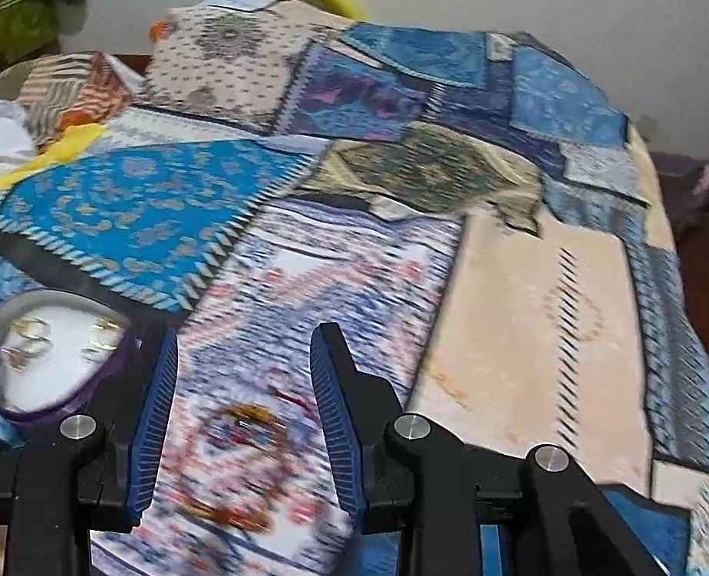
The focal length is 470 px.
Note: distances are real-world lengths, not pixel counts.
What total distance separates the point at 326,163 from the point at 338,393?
41.3 cm

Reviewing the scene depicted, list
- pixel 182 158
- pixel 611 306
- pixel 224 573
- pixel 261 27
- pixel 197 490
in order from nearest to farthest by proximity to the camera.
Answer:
pixel 224 573, pixel 197 490, pixel 611 306, pixel 182 158, pixel 261 27

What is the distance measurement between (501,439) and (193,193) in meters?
0.317

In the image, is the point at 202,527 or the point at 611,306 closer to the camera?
the point at 202,527

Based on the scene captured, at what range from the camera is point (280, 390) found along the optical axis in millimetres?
240

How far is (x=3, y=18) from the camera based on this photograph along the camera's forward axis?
41.69 inches

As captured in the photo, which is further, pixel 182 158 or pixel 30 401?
pixel 182 158

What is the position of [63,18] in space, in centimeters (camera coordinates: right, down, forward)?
(-109.3, -104.9, 136.8)

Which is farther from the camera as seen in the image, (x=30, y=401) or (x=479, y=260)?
(x=479, y=260)

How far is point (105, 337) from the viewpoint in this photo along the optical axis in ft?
0.870

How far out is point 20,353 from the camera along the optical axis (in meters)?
0.236

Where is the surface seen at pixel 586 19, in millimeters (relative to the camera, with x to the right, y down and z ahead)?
(805, -792, 1219)

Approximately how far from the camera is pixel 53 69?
2.924ft

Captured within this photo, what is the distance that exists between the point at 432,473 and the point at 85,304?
0.270 metres

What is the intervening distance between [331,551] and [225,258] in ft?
0.761

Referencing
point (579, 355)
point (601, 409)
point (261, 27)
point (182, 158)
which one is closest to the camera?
point (601, 409)

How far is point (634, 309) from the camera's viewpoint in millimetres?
340

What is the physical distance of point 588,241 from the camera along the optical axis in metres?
0.402

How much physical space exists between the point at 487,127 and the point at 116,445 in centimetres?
62.8

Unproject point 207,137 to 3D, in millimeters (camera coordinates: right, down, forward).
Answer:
(-185, -192, 564)

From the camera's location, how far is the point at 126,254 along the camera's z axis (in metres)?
0.341

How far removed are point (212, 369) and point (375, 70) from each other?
0.572 meters

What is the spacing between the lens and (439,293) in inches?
12.02
